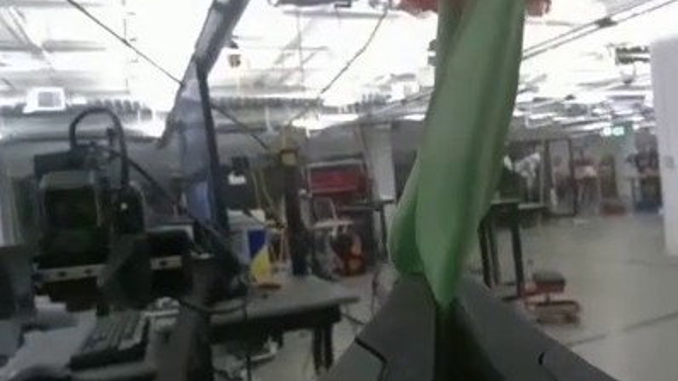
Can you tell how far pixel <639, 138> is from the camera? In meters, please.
5.342 meters
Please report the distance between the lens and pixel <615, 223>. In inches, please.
210.3 inches
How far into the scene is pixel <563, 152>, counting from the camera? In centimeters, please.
533.7 centimeters
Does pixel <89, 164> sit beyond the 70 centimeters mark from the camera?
Nope
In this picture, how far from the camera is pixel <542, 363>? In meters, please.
0.066 meters
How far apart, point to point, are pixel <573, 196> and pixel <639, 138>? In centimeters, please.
90.3 centimeters
